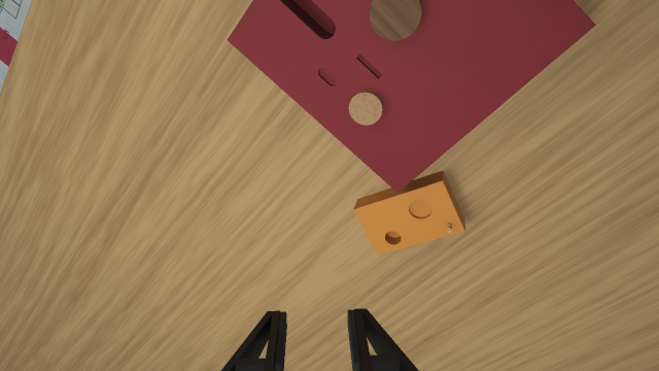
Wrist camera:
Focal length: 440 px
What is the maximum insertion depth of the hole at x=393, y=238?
About 1.1 centimeters
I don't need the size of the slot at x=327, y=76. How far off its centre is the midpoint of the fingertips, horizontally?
About 5.6 centimeters
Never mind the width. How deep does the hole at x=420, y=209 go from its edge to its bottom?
About 0.3 centimeters
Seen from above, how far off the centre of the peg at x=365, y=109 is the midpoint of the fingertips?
About 3.6 centimeters
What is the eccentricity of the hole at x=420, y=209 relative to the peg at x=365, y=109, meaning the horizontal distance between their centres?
About 9.8 centimeters
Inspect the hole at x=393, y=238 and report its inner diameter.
About 1.4 centimeters
